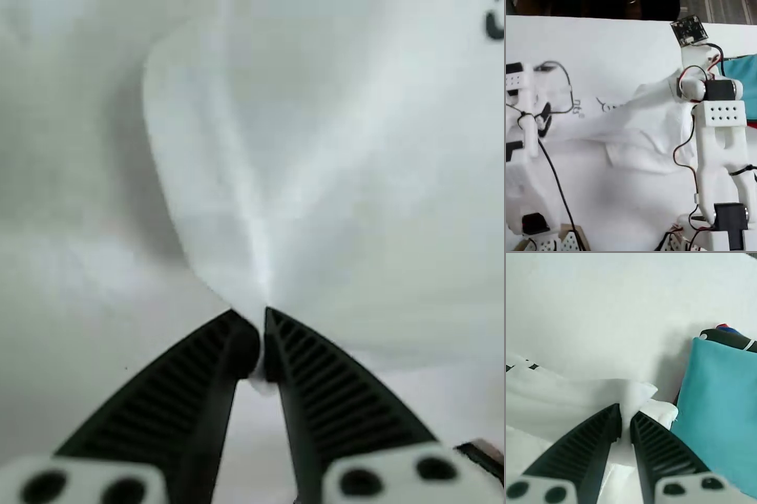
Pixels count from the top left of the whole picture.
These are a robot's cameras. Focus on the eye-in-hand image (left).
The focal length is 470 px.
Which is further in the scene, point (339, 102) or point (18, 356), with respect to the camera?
point (18, 356)

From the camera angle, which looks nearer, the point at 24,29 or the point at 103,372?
the point at 24,29

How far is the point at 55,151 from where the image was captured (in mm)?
126

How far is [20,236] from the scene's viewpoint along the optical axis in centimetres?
14.1

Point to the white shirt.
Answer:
(389, 189)

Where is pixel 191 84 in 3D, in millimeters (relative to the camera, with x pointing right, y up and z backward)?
(-15, 41, -118)

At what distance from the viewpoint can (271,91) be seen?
0.395ft

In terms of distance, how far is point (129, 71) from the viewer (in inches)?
4.52

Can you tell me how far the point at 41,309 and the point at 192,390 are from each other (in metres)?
0.083

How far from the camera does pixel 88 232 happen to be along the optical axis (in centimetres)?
14.2

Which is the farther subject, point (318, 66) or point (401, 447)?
point (318, 66)

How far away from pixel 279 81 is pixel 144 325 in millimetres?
94

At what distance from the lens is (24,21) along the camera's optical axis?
0.108m

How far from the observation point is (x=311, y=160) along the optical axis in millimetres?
131

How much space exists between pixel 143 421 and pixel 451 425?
18.5cm

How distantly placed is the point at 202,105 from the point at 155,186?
27 millimetres

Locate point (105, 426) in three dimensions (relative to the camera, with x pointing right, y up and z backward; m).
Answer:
(-0.026, -0.032, -0.088)

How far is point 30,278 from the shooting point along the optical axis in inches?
5.93
